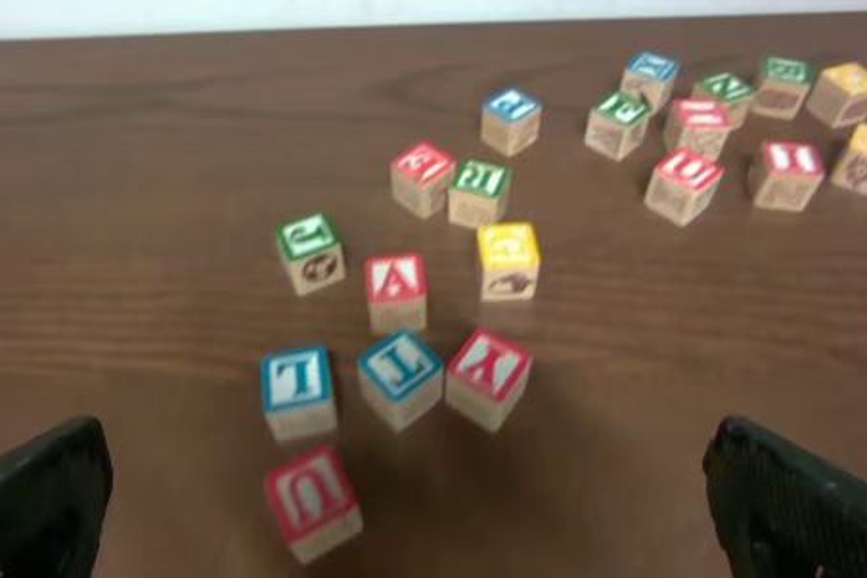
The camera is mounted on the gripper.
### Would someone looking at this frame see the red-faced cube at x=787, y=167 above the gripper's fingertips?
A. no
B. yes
B

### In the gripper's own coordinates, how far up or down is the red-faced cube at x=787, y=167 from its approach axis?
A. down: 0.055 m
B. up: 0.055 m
A

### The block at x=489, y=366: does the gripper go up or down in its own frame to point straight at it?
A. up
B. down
B

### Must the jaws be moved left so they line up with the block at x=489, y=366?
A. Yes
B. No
B

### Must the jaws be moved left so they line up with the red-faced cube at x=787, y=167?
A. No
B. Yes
A

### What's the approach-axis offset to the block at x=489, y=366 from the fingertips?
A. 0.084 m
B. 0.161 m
B

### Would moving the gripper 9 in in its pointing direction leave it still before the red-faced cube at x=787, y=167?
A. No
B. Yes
B

